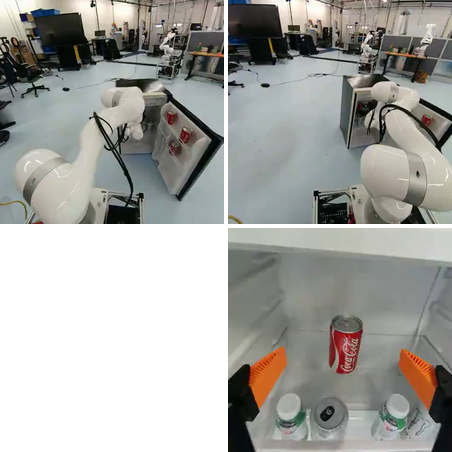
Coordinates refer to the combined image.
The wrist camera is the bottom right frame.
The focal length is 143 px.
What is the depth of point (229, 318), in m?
0.18
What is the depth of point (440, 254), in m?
0.07
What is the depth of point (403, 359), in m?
0.18
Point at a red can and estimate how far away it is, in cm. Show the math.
Position in the image: (346, 343)
Edge pixels: (344, 374), (346, 316)
Size in pixels = √((346 - 344)² + (374 - 316)²) = 58 px
True size ≈ 11.1 cm
Depth = focal length × true size / size in pixels = 143 × 11.1 / 58 = 27.4 cm
